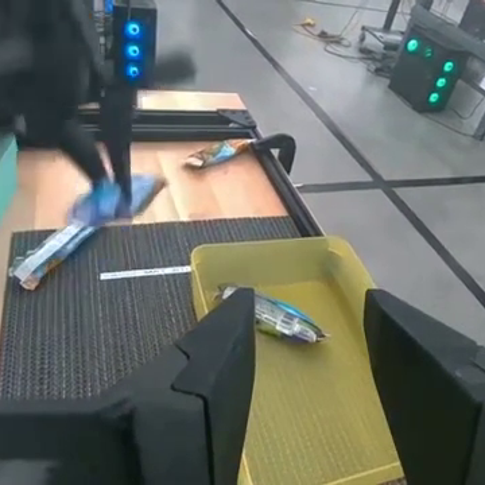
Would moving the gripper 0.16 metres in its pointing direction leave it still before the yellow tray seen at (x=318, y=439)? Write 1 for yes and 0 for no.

1

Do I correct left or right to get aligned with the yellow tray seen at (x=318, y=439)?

I'd say right.

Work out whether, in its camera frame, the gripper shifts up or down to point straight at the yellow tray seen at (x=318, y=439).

Down in the wrist-cam view.

